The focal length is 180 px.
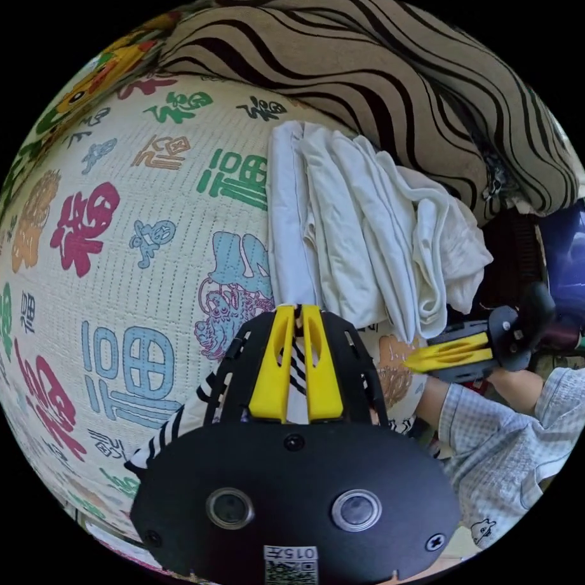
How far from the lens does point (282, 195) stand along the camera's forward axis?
0.21 meters

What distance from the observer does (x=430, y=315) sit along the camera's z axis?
17.7cm

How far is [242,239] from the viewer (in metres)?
0.22

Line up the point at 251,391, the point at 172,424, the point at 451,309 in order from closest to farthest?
1. the point at 251,391
2. the point at 172,424
3. the point at 451,309

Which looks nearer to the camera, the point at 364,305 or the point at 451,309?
the point at 364,305

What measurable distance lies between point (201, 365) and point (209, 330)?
0.149 ft

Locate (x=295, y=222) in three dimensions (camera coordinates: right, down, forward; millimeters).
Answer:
(3, -85, 209)

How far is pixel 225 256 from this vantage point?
0.21 metres

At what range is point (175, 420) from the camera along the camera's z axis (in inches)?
6.55

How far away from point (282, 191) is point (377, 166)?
131 millimetres

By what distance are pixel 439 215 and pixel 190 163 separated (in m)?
0.35

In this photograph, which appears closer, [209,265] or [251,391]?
[251,391]

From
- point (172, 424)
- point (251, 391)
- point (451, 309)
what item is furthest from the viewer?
point (451, 309)

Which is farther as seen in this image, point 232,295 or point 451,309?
point 451,309

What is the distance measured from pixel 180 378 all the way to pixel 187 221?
7.68 inches

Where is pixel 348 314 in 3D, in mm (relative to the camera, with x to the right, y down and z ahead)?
(60, 23, 184)

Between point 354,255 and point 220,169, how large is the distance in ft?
0.72

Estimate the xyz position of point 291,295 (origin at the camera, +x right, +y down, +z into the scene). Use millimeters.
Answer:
(-1, 3, 207)

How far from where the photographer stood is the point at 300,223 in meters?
0.21

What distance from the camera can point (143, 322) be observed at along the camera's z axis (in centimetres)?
16.9

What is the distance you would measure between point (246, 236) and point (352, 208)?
0.13 meters

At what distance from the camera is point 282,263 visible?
0.21 m

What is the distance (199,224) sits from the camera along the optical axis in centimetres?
20.0
